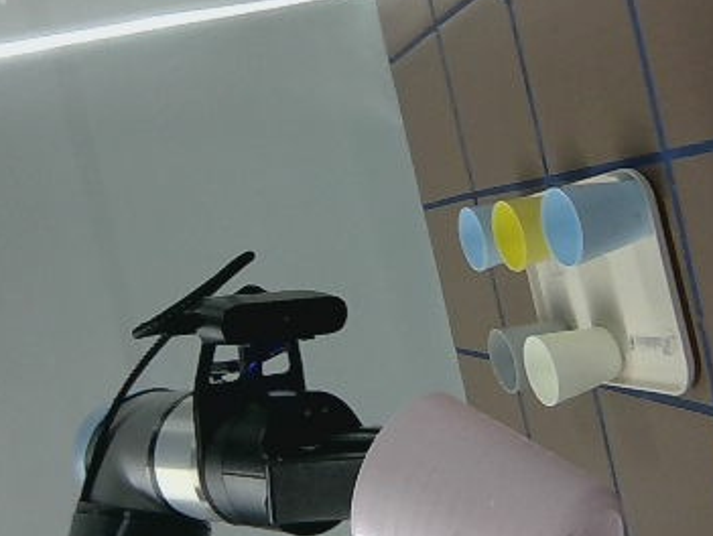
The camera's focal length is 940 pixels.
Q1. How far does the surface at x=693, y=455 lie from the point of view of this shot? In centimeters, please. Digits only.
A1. 91.5

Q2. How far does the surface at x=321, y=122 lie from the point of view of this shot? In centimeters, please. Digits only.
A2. 175.6

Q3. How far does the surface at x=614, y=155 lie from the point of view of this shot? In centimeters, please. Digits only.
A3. 91.3

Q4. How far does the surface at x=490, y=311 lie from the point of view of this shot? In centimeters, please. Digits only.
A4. 134.5

